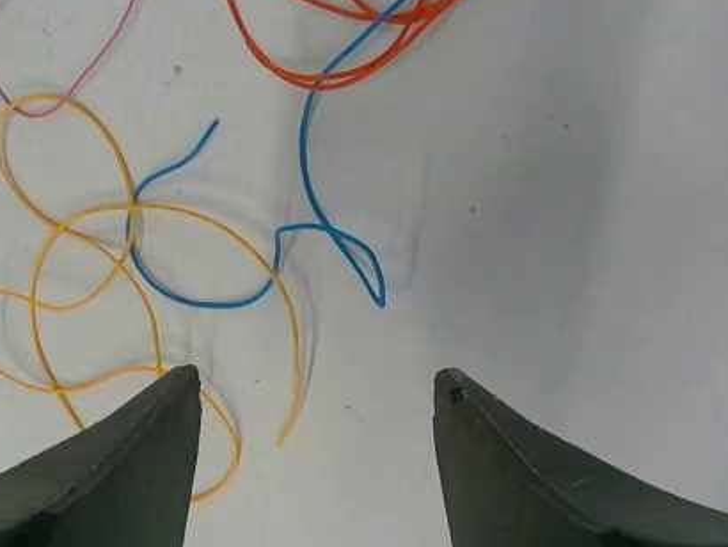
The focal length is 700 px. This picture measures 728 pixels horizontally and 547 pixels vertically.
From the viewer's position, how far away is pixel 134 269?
291 mm

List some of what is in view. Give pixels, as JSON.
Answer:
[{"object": "blue cable", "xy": [304, 137]}]

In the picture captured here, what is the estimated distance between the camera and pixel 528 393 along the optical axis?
238mm

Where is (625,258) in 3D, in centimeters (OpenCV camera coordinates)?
(8.1, -0.5, 22.0)

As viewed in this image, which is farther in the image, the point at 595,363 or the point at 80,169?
the point at 80,169

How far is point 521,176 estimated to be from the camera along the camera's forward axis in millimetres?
227

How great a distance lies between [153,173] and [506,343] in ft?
0.506

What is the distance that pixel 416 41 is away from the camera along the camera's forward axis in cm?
23.2

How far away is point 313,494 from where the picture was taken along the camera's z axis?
0.276 metres

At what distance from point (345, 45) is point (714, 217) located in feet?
0.425

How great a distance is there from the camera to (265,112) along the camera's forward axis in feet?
0.842

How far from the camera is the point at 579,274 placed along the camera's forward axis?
0.740 feet

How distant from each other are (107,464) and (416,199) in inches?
6.67

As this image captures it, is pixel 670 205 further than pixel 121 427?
Yes

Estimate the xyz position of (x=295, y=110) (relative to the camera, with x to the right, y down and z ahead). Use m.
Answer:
(-0.025, -0.059, 0.252)

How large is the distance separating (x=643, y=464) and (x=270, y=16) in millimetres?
199

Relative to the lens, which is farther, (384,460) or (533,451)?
(384,460)

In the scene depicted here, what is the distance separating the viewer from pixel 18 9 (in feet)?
0.955
